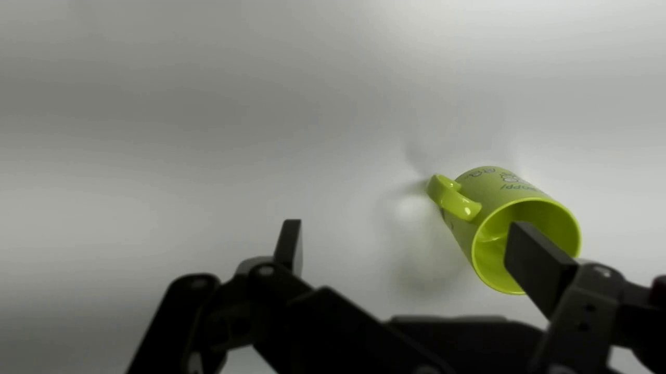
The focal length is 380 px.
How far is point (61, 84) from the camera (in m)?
0.352
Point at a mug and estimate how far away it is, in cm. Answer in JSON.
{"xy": [494, 189], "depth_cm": 32.2}
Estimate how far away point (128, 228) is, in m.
0.400
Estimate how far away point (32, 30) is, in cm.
33.7
